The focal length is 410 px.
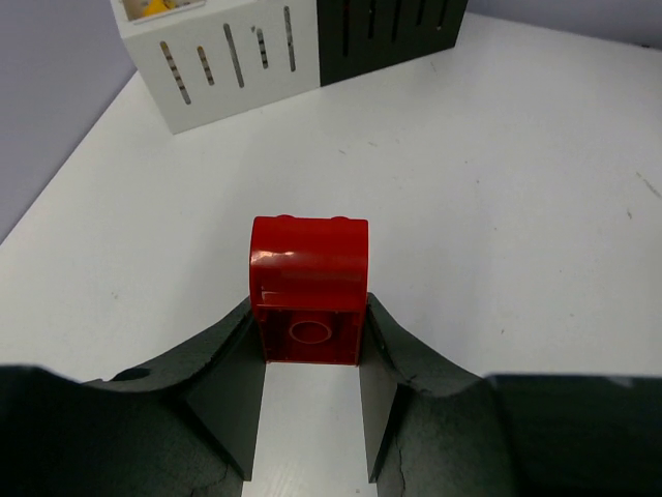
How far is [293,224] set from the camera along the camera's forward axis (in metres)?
0.116

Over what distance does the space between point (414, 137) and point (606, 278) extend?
0.244 m

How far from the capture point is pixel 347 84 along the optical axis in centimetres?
50.2

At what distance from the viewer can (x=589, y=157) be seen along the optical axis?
0.449 metres

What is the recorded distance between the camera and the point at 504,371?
13.86 inches

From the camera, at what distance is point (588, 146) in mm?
456

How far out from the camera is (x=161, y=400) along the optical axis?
0.182 feet

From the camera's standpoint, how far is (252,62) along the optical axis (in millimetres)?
432

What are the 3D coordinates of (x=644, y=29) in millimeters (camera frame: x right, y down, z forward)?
(430, -302, 548)

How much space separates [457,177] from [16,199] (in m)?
0.469

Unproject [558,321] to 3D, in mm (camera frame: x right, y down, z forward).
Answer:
(210, 65, 370)

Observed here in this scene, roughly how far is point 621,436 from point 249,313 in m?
0.100

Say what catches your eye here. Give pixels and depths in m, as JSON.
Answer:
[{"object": "white bin", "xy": [216, 57], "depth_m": 0.410}, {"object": "red lego", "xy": [307, 280], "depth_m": 0.113}]

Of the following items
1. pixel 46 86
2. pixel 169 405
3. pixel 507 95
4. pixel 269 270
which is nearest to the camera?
pixel 169 405

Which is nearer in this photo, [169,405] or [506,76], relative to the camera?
[169,405]

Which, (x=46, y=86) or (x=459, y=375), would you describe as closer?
(x=459, y=375)

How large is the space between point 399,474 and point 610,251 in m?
0.427

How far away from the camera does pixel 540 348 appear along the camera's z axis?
360 mm
